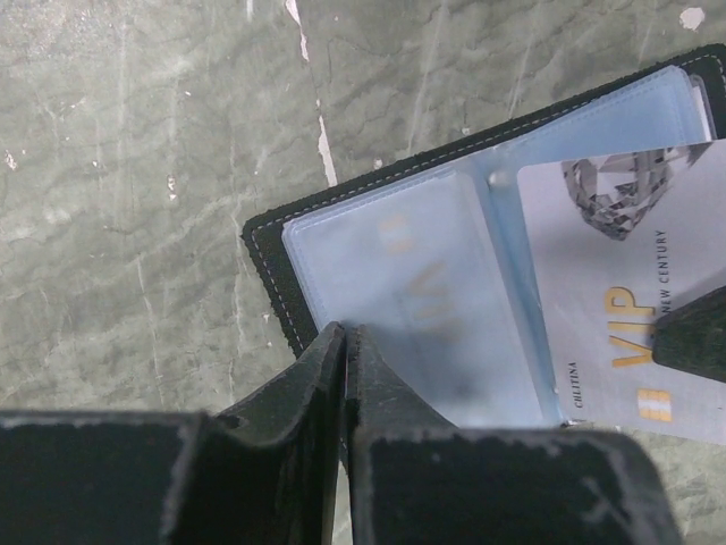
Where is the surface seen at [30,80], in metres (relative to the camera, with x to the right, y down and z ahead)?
(-0.096, -0.055, 0.141)

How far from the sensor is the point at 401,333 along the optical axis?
153 mm

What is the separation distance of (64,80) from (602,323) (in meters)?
0.17

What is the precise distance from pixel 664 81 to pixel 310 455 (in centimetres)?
14.5

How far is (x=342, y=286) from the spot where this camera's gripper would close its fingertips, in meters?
0.01

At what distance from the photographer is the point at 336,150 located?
0.492ft

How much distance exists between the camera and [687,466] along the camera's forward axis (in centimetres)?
18.4

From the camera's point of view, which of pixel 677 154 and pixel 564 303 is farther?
pixel 564 303

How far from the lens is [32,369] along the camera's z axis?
16.1cm

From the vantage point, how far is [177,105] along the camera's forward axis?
0.474 ft

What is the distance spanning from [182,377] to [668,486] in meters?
0.19

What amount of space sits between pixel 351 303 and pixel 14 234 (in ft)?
0.35

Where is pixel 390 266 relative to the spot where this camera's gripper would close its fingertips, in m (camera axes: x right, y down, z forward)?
(0.013, -0.020, 0.000)

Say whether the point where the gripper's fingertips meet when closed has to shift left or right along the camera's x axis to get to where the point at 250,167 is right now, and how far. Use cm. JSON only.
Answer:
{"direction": "left", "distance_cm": 3.0}

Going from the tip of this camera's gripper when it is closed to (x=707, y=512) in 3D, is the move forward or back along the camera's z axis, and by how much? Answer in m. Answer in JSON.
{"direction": "forward", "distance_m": 0.040}

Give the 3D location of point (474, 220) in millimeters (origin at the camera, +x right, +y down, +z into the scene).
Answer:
(33, -15, 146)

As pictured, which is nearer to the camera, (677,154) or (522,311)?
(677,154)

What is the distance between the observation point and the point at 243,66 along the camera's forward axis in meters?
0.14

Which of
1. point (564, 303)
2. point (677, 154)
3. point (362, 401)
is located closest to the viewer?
point (362, 401)

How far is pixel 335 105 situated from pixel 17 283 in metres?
0.11

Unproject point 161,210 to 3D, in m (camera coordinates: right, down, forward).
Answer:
(-0.062, -0.019, 0.151)

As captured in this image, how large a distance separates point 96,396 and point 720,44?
229 millimetres

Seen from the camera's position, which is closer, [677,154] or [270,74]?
[677,154]

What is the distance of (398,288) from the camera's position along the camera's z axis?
15.1 centimetres

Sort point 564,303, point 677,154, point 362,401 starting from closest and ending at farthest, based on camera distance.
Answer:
point 362,401, point 677,154, point 564,303

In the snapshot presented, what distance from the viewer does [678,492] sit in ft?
0.61

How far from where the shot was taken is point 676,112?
0.14 m
